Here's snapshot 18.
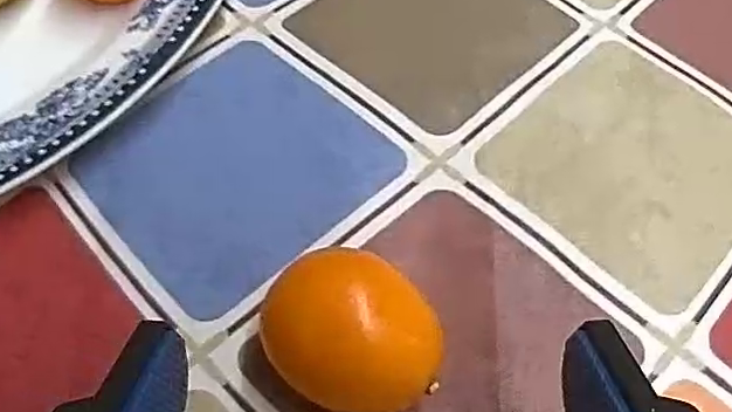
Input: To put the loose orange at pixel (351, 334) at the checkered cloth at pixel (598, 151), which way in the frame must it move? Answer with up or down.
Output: up
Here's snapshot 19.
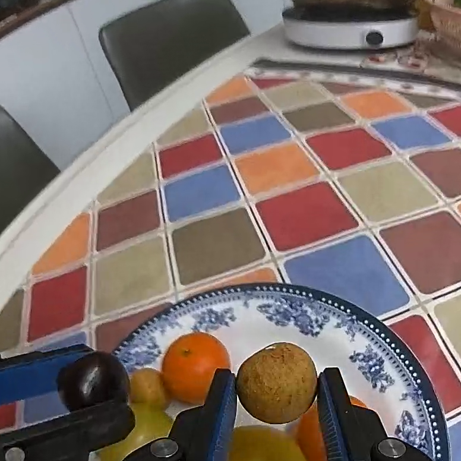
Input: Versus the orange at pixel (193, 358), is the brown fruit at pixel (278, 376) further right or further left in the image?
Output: right
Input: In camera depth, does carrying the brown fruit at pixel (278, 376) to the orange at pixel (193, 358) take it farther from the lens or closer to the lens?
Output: farther
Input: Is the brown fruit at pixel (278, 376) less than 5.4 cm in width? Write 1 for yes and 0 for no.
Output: 1
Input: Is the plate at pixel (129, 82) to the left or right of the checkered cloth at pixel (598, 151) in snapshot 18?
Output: left
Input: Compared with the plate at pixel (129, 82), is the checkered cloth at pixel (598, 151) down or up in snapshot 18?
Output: down
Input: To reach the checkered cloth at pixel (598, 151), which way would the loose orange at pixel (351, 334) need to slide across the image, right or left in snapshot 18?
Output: right
